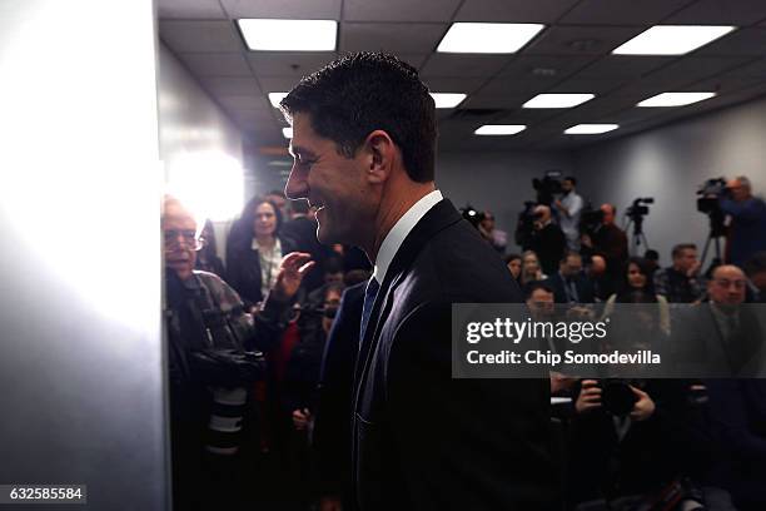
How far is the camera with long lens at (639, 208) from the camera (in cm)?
730.5
